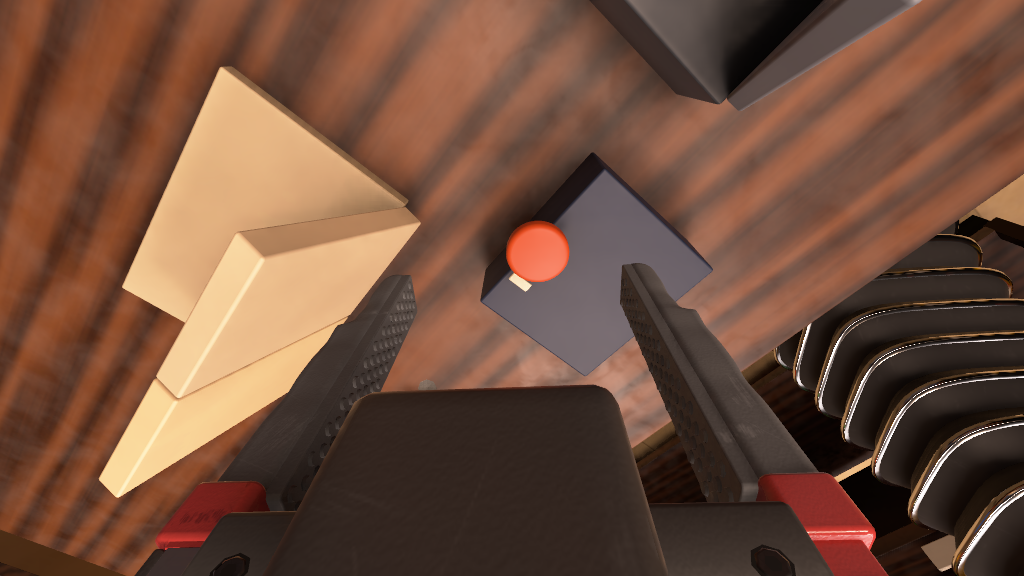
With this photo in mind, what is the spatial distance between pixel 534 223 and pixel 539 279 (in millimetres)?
41

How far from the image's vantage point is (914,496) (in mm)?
580

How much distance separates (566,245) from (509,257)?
0.040m

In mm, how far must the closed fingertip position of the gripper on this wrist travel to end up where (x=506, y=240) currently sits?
219

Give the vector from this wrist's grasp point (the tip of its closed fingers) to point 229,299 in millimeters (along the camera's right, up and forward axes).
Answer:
(-146, -6, 49)

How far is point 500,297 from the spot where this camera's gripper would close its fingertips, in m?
0.174

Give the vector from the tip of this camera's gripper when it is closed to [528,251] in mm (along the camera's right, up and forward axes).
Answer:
(10, 25, 124)

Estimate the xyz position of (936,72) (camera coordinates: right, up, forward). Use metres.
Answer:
(0.311, 0.158, 0.313)

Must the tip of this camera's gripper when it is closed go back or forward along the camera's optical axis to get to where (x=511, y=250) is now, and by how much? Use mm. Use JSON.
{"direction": "forward", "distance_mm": 124}

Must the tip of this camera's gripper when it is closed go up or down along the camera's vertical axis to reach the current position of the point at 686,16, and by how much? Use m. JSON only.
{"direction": "up", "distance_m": 0.148}

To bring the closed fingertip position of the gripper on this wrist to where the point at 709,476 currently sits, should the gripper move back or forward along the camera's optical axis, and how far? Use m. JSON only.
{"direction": "back", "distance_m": 0.083}

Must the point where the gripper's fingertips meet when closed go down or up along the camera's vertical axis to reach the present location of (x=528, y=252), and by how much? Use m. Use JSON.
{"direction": "up", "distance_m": 0.025}

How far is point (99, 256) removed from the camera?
1.312ft

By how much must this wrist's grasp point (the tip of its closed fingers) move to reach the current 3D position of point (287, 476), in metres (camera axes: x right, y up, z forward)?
(-0.044, -0.036, -0.088)

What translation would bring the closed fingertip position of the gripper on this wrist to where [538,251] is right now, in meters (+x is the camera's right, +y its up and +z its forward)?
(0.016, 0.025, 0.123)

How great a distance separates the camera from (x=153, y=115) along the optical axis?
13.35 inches

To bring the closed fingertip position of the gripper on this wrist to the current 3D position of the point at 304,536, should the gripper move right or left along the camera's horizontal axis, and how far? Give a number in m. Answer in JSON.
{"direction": "left", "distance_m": 0.019}

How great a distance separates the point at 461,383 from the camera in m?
0.464

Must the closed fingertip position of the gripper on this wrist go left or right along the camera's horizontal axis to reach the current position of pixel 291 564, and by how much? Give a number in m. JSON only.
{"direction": "left", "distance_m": 0.019}

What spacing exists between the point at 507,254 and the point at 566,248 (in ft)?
0.133
